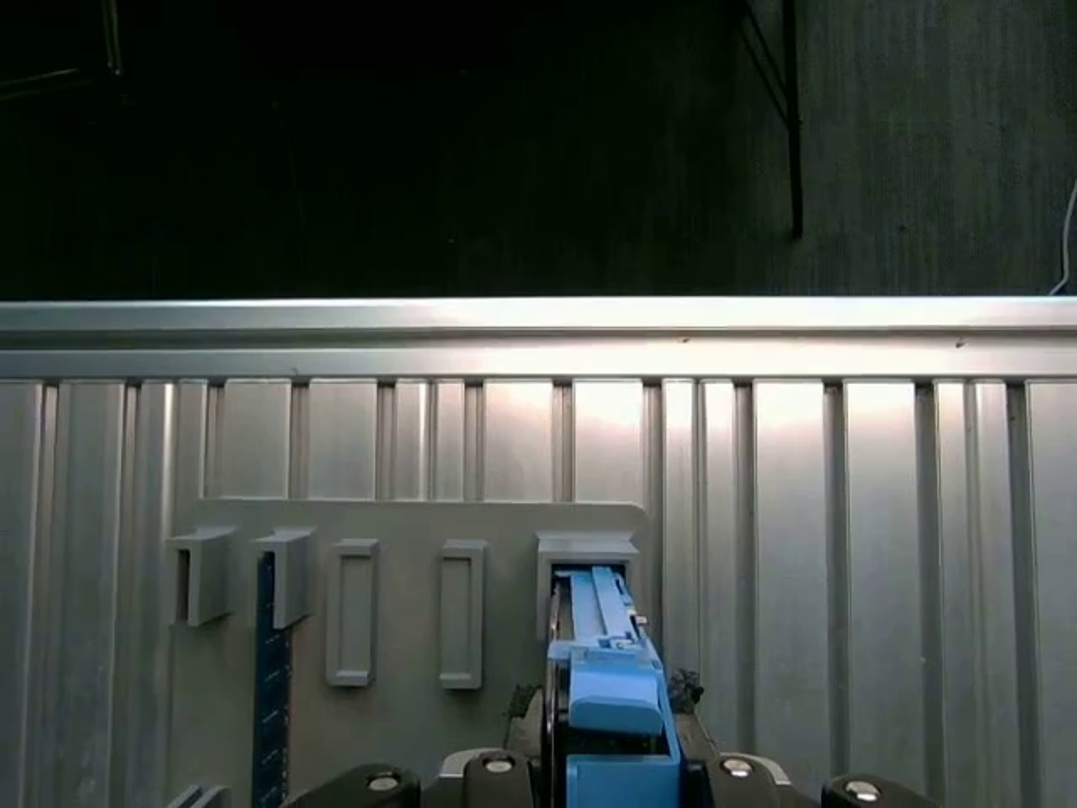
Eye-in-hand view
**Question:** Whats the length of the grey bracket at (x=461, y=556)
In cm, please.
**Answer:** 6.0

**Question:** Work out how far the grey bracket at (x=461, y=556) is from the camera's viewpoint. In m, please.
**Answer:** 0.276

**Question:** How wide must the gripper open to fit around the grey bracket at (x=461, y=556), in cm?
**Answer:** 1.8

